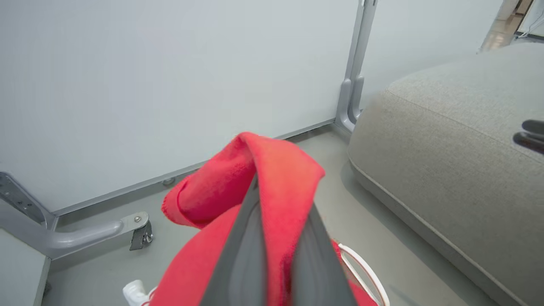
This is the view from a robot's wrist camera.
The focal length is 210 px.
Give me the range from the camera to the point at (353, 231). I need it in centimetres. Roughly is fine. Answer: Estimated at 54 centimetres.
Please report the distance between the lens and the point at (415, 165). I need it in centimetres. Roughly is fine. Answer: Depth: 42 centimetres.
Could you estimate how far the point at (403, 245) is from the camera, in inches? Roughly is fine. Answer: 20 inches, roughly.
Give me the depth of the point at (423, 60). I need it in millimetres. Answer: That's 894 millimetres.
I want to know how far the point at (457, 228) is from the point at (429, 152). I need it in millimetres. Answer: It's about 155 millimetres.
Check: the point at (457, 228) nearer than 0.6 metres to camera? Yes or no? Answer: Yes.
